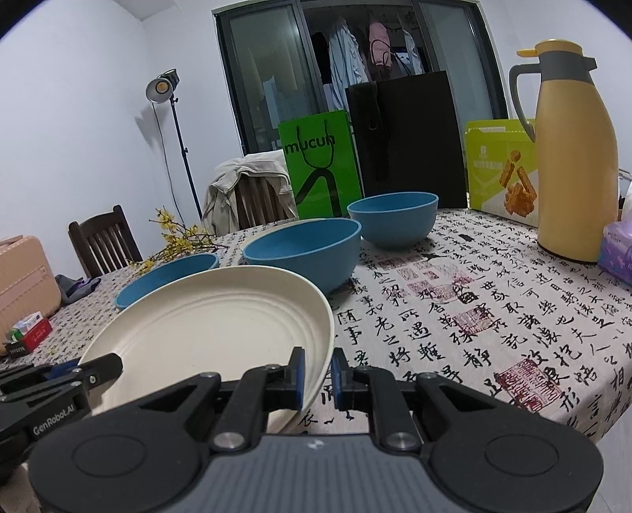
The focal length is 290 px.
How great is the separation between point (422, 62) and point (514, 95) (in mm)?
3009

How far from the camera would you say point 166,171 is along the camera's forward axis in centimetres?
194.0

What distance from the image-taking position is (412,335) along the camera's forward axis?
26.7cm

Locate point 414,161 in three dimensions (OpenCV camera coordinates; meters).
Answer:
(0.238, -0.300, 0.641)

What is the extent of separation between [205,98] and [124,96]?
0.64m

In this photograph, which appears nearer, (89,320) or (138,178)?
(89,320)

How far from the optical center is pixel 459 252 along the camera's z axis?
413 millimetres

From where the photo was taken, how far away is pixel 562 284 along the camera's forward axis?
0.26m

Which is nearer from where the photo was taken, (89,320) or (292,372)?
(292,372)

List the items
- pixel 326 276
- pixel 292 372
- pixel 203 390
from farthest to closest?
pixel 326 276
pixel 292 372
pixel 203 390

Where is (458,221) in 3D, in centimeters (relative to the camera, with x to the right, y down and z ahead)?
(29.4, -13.2, 55.3)

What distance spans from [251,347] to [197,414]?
12.1 cm

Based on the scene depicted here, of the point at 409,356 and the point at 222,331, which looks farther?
the point at 409,356

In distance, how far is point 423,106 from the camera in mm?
565

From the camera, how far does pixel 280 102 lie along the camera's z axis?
6.583ft

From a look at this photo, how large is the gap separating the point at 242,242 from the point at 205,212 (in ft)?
2.73

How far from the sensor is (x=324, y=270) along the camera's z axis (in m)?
0.33

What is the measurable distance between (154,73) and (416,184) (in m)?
2.27

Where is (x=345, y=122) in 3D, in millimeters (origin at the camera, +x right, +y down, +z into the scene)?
(71, -409, 659)

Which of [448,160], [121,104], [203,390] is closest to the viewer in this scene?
[203,390]

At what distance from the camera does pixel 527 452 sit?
4.2 cm

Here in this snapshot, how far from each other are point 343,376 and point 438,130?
67.5 centimetres

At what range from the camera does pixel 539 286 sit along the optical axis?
277mm
